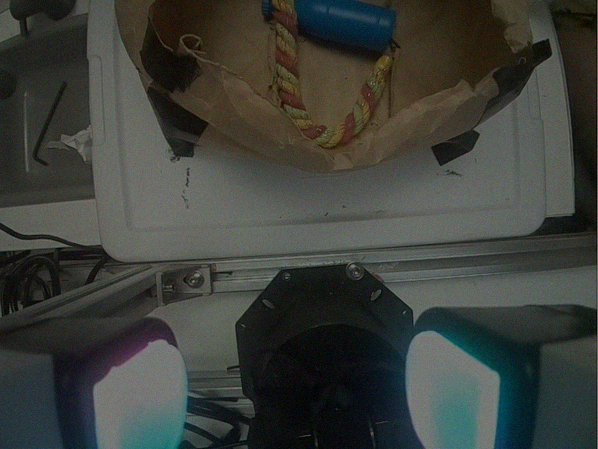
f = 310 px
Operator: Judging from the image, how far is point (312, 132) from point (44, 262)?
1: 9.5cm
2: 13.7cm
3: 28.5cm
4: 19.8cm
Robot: 3
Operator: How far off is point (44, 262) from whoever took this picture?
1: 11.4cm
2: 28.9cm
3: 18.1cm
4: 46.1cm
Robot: 2
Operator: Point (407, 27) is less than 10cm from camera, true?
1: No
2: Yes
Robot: 1
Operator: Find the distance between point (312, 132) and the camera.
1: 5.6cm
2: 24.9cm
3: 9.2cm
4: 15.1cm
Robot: 2
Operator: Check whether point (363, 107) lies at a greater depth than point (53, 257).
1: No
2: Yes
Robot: 1
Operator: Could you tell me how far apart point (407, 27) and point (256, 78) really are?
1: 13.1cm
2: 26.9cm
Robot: 1
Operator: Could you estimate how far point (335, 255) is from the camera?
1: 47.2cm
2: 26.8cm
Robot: 2
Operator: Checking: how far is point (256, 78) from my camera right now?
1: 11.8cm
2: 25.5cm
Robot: 2
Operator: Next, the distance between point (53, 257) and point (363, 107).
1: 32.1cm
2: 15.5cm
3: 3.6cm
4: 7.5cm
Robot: 1
